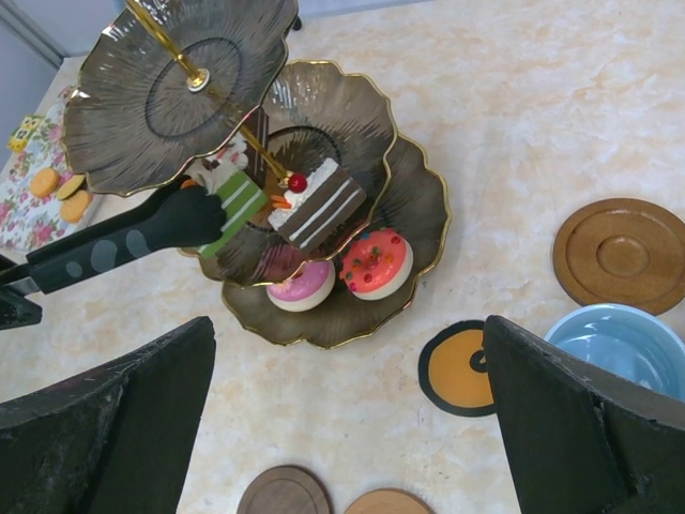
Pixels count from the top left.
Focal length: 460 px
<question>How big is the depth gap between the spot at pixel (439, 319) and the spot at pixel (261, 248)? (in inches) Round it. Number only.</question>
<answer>3</answer>
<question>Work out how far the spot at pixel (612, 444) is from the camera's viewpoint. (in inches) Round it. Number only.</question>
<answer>3</answer>
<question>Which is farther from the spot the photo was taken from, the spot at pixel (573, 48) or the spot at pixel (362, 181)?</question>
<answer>spot at pixel (573, 48)</answer>
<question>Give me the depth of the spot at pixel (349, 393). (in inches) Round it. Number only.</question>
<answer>16</answer>
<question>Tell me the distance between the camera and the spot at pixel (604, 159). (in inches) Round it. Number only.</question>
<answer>17</answer>
